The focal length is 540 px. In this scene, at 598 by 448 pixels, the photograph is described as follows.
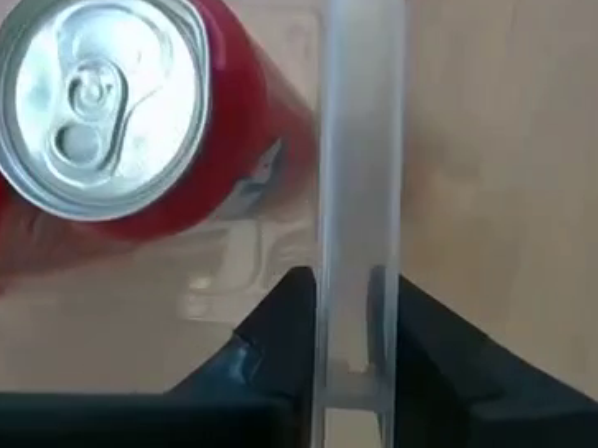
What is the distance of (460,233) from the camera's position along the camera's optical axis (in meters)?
0.225

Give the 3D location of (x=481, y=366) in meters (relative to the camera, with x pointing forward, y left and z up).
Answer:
(0.067, -0.022, -0.017)

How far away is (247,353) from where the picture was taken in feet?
0.229

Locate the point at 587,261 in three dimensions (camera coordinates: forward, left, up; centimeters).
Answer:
(21.9, -11.5, -1.5)

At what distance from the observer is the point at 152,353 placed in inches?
9.72

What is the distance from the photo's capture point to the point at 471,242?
8.83 inches

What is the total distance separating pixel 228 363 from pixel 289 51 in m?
0.187

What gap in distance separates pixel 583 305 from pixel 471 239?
51 mm

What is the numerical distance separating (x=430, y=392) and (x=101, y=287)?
211 mm

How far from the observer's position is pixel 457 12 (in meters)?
0.219

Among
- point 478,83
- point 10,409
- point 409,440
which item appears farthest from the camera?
point 478,83

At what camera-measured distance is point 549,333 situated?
22.2cm

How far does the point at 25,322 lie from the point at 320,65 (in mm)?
186

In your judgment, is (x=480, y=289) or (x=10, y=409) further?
(x=480, y=289)

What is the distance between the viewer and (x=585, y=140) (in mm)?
216

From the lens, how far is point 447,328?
0.078m

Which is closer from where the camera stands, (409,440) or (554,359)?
(409,440)

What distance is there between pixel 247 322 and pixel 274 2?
187mm

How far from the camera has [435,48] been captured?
0.726ft

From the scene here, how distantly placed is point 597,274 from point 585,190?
0.111 ft

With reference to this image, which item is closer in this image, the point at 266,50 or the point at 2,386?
the point at 266,50

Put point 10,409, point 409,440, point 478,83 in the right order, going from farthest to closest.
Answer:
point 478,83, point 409,440, point 10,409

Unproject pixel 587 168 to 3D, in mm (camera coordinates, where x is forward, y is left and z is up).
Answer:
(216, -115, 22)
